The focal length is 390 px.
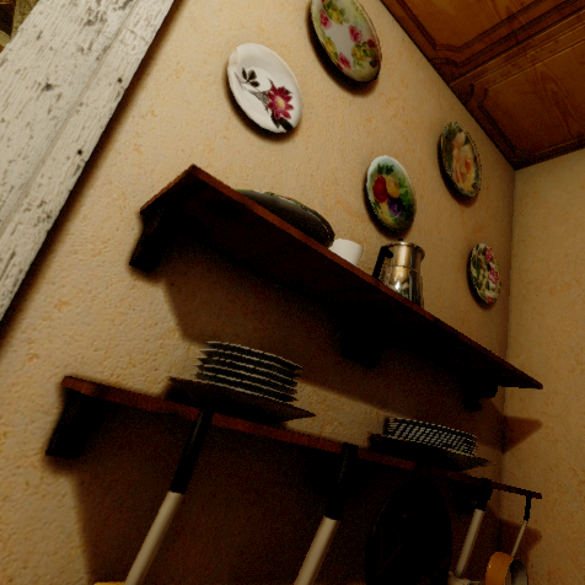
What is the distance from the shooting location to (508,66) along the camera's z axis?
1759 mm

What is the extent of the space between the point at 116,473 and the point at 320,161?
3.41 ft

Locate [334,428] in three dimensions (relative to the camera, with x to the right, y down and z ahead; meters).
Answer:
(0.13, 0.41, 1.22)

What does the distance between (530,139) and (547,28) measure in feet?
2.14

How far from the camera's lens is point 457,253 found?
179 cm

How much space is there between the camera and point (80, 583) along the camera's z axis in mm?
785

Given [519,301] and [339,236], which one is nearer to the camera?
[339,236]

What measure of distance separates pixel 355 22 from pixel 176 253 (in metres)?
1.20

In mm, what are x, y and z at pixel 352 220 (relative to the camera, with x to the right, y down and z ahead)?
(213, -256, 1368)

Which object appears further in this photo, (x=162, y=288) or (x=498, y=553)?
(x=498, y=553)

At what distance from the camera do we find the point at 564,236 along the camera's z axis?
197 cm

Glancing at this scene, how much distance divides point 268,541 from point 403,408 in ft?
2.11

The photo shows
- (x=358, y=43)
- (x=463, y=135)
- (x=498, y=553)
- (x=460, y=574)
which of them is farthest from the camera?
(x=463, y=135)

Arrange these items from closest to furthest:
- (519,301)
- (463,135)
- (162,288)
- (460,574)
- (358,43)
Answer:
1. (162,288)
2. (460,574)
3. (358,43)
4. (463,135)
5. (519,301)

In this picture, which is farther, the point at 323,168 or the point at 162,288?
the point at 323,168

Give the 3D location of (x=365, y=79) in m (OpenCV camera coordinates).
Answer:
(0.28, -0.81, 1.44)

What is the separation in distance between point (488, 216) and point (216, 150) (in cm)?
159

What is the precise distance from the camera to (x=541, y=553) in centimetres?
159

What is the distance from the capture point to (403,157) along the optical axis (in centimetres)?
161

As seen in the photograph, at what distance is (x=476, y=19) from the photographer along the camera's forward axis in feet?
5.26

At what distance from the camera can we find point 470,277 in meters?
1.84

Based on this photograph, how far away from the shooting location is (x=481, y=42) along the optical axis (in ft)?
5.54

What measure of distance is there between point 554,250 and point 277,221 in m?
1.83
